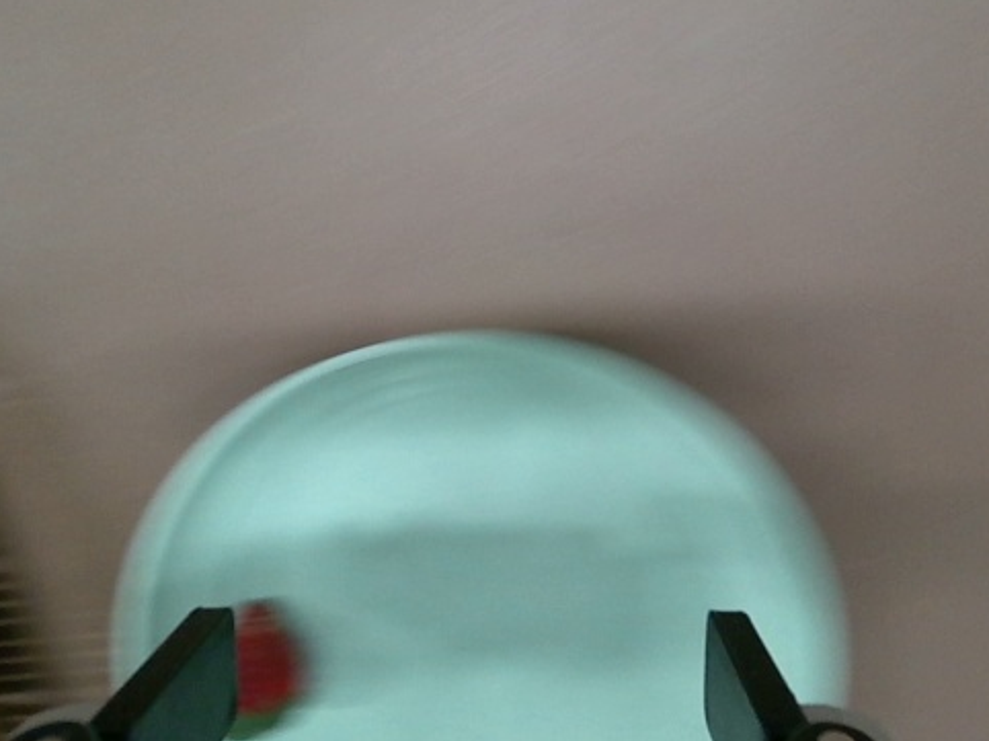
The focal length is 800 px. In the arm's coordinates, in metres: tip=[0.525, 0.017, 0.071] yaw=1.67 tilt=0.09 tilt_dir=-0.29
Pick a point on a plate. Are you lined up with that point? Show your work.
Plate: pixel (538, 464)
Where the gripper would land: (497, 493)
Gap right in the picture ≈ 0.013 m
Gap up in the picture ≈ 0.009 m
Picture right, in the arm's axes = (cos(yaw), sin(yaw)) = (cos(1.67), sin(1.67)) = (-0.099, 0.995)
Picture up, in the arm's axes = (-sin(yaw), cos(yaw)) = (-0.995, -0.099)
Move = gap right · picture right + gap up · picture up = 0.013 · (-0.099, 0.995) + 0.009 · (-0.995, -0.099) = (-0.010, 0.012) m
Target = tip + move = (0.525, 0.017) + (-0.010, 0.012) = (0.515, 0.029) m
Length of the move = √((-0.010)² + 0.012²) = 0.016 m
Lined up (within 0.02 m)? 0.016 < 0.02, so yes
